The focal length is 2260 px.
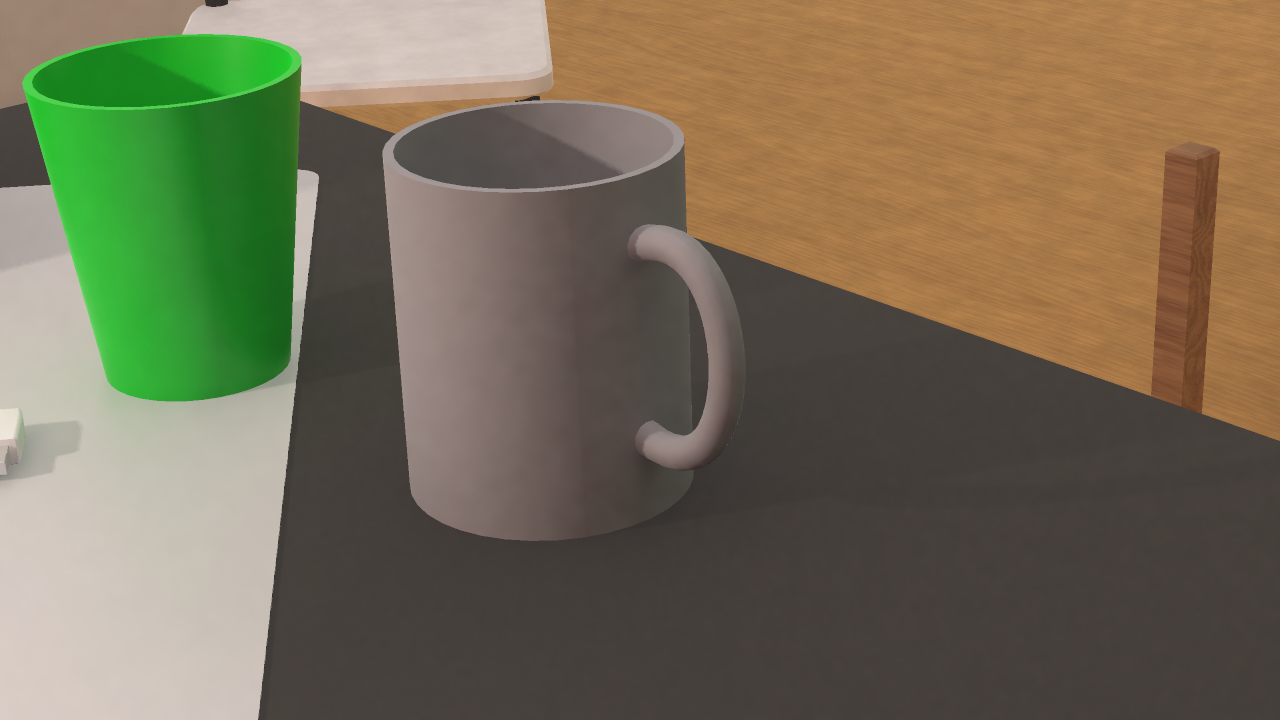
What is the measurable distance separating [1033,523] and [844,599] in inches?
2.75

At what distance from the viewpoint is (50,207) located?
926 millimetres

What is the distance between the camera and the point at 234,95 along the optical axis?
2.286 feet

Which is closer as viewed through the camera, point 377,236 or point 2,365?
point 2,365

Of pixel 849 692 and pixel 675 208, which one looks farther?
pixel 675 208

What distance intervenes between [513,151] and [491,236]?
0.080 metres

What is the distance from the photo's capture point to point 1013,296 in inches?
120.88

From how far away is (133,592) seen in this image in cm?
62.0

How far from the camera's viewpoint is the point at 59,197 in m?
0.720

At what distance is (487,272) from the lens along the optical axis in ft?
2.005

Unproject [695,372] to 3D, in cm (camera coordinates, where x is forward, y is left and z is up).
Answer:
(74.8, -1.8, -0.4)

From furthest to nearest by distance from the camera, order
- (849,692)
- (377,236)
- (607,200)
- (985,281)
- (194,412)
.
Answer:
1. (985,281)
2. (377,236)
3. (194,412)
4. (607,200)
5. (849,692)

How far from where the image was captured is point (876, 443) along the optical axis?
0.693 m

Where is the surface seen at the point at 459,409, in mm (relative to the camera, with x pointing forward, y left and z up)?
(633, 51, -14)

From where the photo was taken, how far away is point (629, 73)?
163.48 inches

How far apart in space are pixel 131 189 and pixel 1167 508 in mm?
327

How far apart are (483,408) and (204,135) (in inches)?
5.50
